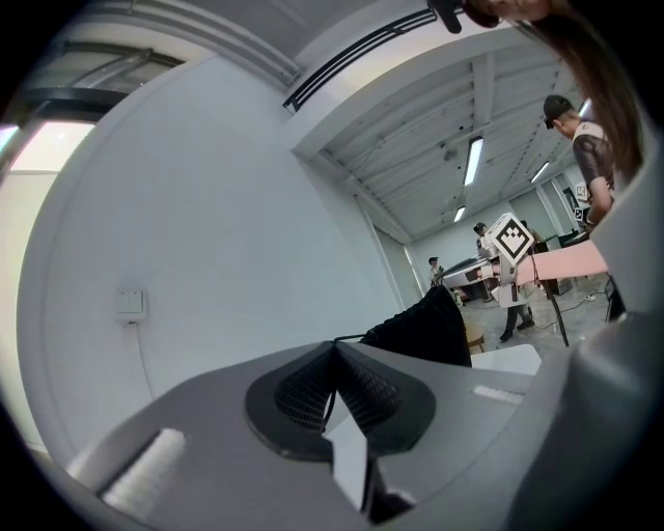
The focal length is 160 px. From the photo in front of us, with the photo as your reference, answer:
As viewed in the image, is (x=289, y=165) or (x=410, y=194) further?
(x=410, y=194)

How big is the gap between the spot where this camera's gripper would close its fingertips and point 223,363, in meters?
0.45

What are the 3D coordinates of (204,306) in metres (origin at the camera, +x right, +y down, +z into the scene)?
(-0.366, 0.122, 0.372)

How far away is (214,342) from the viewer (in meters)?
0.35

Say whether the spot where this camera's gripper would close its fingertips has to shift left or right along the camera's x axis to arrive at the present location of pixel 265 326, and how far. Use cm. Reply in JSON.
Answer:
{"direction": "left", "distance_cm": 23.5}

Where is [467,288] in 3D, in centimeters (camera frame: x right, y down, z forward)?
(26.6, 4.7, 24.5)

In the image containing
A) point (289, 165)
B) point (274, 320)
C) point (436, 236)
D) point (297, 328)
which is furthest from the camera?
point (436, 236)

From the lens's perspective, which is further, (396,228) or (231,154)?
(396,228)

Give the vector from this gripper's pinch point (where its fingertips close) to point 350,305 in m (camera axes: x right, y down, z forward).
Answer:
(0.110, 0.199, 0.826)

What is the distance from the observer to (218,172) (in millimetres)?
545

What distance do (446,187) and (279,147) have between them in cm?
336.0

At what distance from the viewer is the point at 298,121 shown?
1091mm

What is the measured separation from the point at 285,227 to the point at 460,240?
5693 millimetres

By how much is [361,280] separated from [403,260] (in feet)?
10.87

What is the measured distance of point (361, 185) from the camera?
2078mm

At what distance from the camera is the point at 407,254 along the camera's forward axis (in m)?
4.86

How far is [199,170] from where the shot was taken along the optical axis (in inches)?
18.62

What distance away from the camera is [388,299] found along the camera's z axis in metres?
1.52

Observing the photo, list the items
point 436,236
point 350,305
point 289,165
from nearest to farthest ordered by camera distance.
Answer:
point 350,305, point 289,165, point 436,236

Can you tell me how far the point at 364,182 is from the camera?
85.00 inches

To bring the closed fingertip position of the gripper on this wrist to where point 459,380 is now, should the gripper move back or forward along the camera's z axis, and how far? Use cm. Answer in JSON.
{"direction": "back", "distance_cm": 6.5}

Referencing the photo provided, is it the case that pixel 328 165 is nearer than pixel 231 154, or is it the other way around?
pixel 231 154

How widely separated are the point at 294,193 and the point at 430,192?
3103mm

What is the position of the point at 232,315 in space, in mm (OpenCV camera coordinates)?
(-304, 160, 425)

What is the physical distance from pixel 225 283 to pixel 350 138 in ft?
5.91

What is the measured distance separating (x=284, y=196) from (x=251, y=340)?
0.77 metres

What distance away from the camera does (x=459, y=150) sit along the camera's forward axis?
66.35 inches
